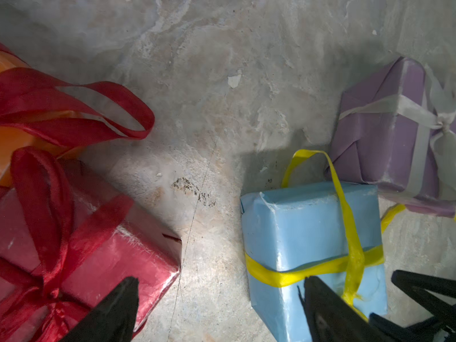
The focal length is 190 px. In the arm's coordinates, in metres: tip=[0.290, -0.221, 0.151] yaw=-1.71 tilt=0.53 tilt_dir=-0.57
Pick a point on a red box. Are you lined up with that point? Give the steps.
Red box: pixel (45, 207)
Going straight down, the gripper lands at: (192, 220)
Gap right in the picture ≈ -0.105 m
Gap up in the picture ≈ 0.032 m
Picture right, in the arm's axes = (cos(yaw), sin(yaw)) = (cos(-1.71), sin(-1.71)) = (-0.139, -0.990)
Picture up, in the arm's axes = (-sin(yaw), cos(yaw)) = (0.990, -0.139)
Move = gap right × picture right + gap up × picture up = -0.105 × (-0.139, -0.990) + 0.032 × (0.990, -0.139) = (0.046, 0.100) m
New position = tip + move = (0.290, -0.221) + (0.046, 0.100) = (0.336, -0.121) m
Length of the move = √(0.046² + 0.100²) = 0.110 m
Lined up (within 0.02 m)? 0.110 ≥ 0.02, so no
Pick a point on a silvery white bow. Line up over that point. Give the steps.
Silvery white bow: pixel (444, 124)
Going straight down, the gripper lands at: (192, 220)
Gap right in the picture ≈ 0.284 m
Gap up in the picture ≈ 0.104 m
Picture right, in the arm's axes = (cos(yaw), sin(yaw)) = (cos(-1.71), sin(-1.71)) = (-0.139, -0.990)
Picture up, in the arm's axes = (-sin(yaw), cos(yaw)) = (0.990, -0.139)
Move = gap right × picture right + gap up × picture up = 0.284 × (-0.139, -0.990) + 0.104 × (0.990, -0.139) = (0.063, -0.296) m
New position = tip + move = (0.290, -0.221) + (0.063, -0.296) = (0.353, -0.517) m
Length of the move = √(0.063² + (-0.296)²) = 0.303 m
Lined up before moving (within 0.02 m)? 0.303 ≥ 0.02, so no
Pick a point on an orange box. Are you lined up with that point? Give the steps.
Orange box: pixel (48, 103)
Going straight down, the gripper lands at: (192, 220)
Gap right in the picture ≈ -0.106 m
Gap up in the picture ≈ 0.097 m
Picture right, in the arm's axes = (cos(yaw), sin(yaw)) = (cos(-1.71), sin(-1.71)) = (-0.139, -0.990)
Picture up, in the arm's axes = (-sin(yaw), cos(yaw)) = (0.990, -0.139)
Move = gap right × picture right + gap up × picture up = -0.106 × (-0.139, -0.990) + 0.097 × (0.990, -0.139) = (0.111, 0.091) m
New position = tip + move = (0.290, -0.221) + (0.111, 0.091) = (0.401, -0.130) m
Length of the move = √(0.111² + 0.091²) = 0.144 m
Lined up (within 0.02 m)? 0.144 ≥ 0.02, so no
